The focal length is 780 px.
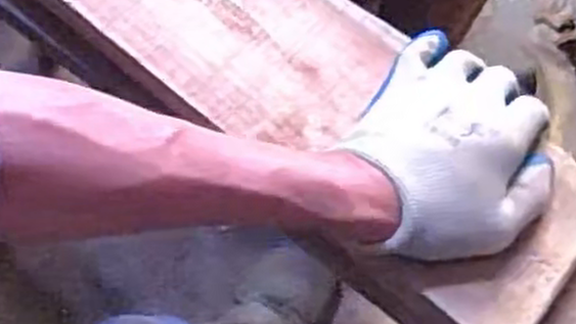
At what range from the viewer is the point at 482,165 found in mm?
460

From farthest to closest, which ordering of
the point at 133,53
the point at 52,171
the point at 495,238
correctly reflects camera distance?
the point at 133,53 → the point at 495,238 → the point at 52,171

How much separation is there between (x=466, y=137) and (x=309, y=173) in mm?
106

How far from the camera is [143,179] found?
36.1cm

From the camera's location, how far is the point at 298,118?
515mm

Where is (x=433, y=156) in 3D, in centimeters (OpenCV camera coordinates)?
(8.1, -0.4, 46.5)

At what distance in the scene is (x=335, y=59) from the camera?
540 mm

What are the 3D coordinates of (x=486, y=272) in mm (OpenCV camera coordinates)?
(109, 60, 470)

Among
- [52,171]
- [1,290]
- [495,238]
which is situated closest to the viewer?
[52,171]

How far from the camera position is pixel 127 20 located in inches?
21.45

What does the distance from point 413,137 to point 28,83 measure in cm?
22.9

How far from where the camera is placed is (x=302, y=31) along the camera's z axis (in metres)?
0.551

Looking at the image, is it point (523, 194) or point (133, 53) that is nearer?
point (523, 194)

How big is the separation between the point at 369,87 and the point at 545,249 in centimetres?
14.1

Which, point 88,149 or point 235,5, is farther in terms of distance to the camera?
point 235,5

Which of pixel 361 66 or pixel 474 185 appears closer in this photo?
pixel 474 185

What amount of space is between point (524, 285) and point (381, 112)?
0.124 metres

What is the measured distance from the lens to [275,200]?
0.405 m

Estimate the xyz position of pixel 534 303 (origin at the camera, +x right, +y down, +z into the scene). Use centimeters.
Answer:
(13.3, 7.6, 46.7)

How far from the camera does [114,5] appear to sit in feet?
1.812

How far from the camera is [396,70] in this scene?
515 mm

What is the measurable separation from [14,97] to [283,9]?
269mm

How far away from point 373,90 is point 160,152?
0.650ft
